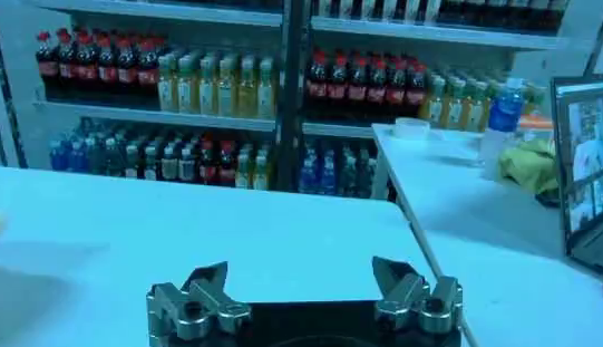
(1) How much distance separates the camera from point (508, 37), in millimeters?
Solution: Roughly 1279 mm.
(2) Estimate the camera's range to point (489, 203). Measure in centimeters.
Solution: Approximately 71.5 cm.
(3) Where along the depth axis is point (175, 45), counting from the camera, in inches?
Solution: Its depth is about 60.5 in.
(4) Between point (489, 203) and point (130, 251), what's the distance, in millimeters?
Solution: Roughly 635 mm in a straight line.
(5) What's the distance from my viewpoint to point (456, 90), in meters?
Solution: I'd estimate 1.349 m.
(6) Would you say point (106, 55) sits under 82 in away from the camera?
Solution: Yes.
